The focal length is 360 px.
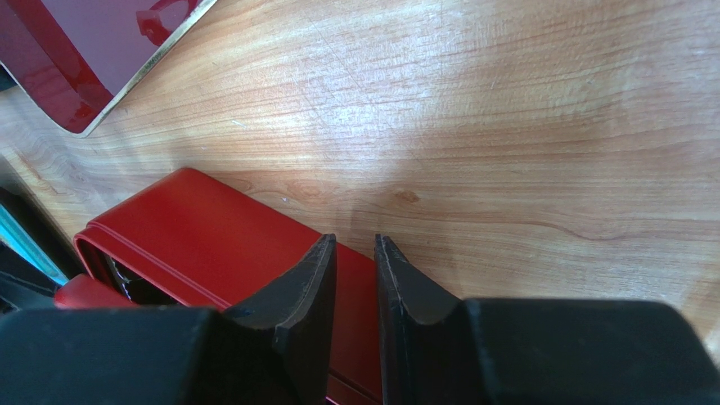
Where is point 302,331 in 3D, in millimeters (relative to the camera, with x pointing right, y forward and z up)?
(-10, 66, -24)

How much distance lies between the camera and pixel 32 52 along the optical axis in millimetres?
195

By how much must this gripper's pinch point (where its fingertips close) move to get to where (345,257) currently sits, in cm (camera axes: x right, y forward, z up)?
(-0.4, 1.4, -0.8)

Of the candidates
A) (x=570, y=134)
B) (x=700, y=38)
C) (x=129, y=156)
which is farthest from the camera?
(x=129, y=156)

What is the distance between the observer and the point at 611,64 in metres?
0.085

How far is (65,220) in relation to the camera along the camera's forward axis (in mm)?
361

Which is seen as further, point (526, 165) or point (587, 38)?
point (526, 165)

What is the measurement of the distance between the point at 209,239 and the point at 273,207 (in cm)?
3.3

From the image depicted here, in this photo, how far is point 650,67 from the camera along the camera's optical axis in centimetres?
8.2

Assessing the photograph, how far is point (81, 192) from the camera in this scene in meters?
0.298

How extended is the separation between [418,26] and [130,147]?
19.3 centimetres

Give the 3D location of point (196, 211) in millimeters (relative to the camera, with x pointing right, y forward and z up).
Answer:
(-76, 172, -5)

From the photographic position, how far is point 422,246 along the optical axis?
5.73 inches

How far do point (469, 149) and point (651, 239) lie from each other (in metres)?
0.056

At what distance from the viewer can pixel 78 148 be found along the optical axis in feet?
0.837

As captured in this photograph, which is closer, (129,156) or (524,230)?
(524,230)

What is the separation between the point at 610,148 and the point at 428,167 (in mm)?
52

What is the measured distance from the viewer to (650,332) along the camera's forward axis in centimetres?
3.2

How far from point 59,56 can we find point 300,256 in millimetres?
175

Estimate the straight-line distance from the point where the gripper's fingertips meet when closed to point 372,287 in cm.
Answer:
2.2

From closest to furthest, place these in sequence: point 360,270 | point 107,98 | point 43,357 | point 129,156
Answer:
point 43,357 < point 360,270 < point 107,98 < point 129,156

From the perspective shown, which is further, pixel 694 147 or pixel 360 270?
pixel 360 270

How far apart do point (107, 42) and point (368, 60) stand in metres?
0.137

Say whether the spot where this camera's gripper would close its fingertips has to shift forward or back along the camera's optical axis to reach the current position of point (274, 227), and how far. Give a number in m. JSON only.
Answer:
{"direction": "forward", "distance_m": 0.022}

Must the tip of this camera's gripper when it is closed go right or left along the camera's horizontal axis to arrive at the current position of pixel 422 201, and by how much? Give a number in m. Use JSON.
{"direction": "right", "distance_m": 0.025}

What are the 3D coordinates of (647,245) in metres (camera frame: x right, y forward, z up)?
(0.084, 0.103, -0.013)

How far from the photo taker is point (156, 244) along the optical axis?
15.6cm
